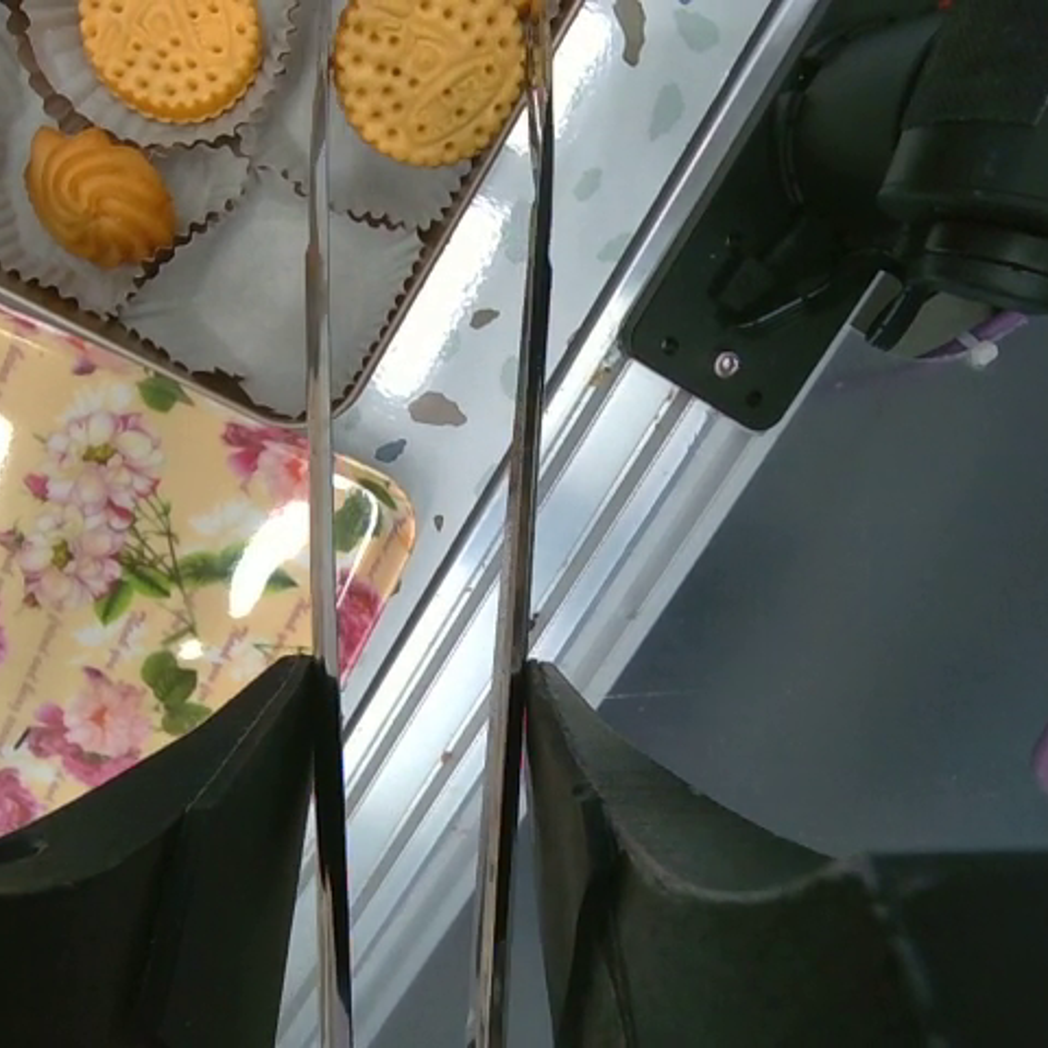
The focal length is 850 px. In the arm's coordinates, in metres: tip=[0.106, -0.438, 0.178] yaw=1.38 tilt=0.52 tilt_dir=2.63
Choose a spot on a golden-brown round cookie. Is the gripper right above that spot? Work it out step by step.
Golden-brown round cookie: pixel (180, 60)
Where the gripper would land: (353, 443)
Offset right in the picture: about -0.045 m
Offset up in the picture: about 0.115 m
Picture right, in the arm's axes = (cos(yaw), sin(yaw)) = (cos(1.38), sin(1.38)) = (0.190, 0.982)
Picture up, in the arm's axes = (-sin(yaw), cos(yaw)) = (-0.982, 0.190)
Move = offset right * picture right + offset up * picture up = -0.045 * (0.190, 0.982) + 0.115 * (-0.982, 0.190) = (-0.121, -0.022) m
Goal = tip + move = (0.106, -0.438) + (-0.121, -0.022) = (-0.015, -0.460) m
Length of the move = sqrt((-0.121)^2 + (-0.022)^2) = 0.123 m
Lined up (within 0.02 m)? 0.123 >= 0.02, so no
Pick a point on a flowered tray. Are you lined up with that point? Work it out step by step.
Flowered tray: pixel (29, 555)
Where the gripper would land: (353, 443)
Offset right in the picture: about -0.111 m
Offset up in the picture: about -0.034 m
Picture right, in the arm's axes = (cos(yaw), sin(yaw)) = (cos(1.38), sin(1.38)) = (0.190, 0.982)
Picture up, in the arm's axes = (-sin(yaw), cos(yaw)) = (-0.982, 0.190)
Move = offset right * picture right + offset up * picture up = -0.111 * (0.190, 0.982) + (-0.034) * (-0.982, 0.190) = (0.012, -0.115) m
Goal = tip + move = (0.106, -0.438) + (0.012, -0.115) = (0.118, -0.553) m
Length of the move = sqrt(0.012^2 + (-0.115)^2) = 0.116 m
Lined up (within 0.02 m)? 0.116 >= 0.02, so no
